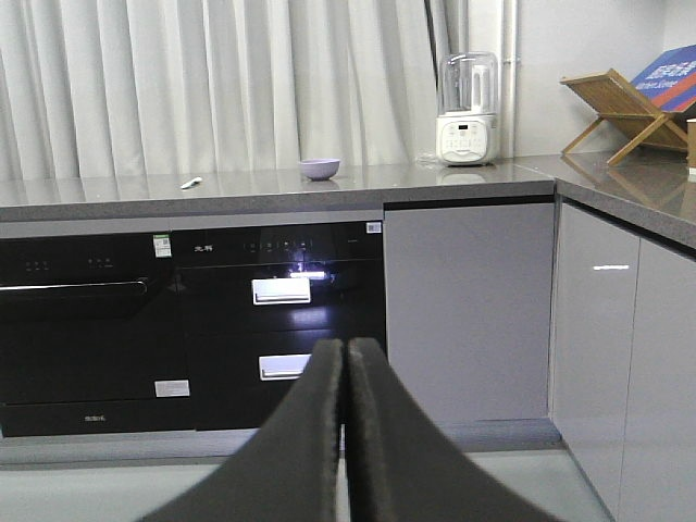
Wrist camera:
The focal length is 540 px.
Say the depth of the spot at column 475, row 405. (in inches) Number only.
61.1

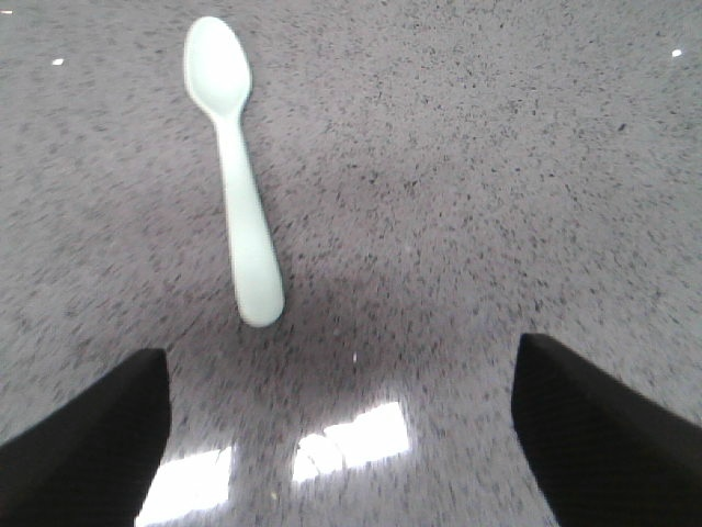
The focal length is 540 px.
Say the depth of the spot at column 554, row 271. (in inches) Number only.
11.4

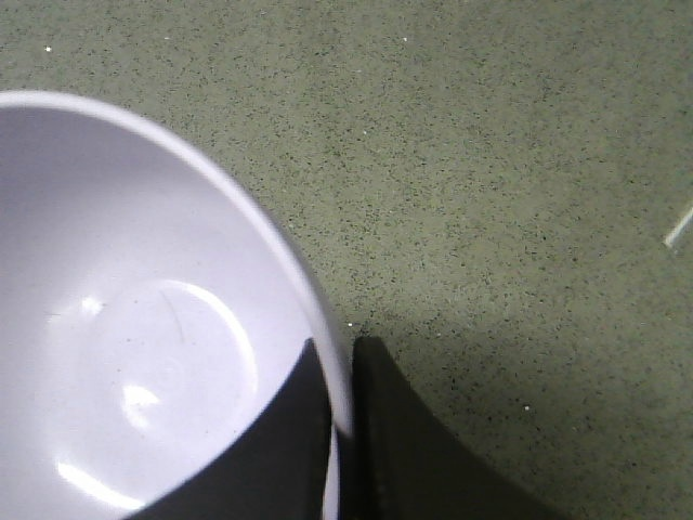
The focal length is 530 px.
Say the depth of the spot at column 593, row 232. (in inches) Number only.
16.5

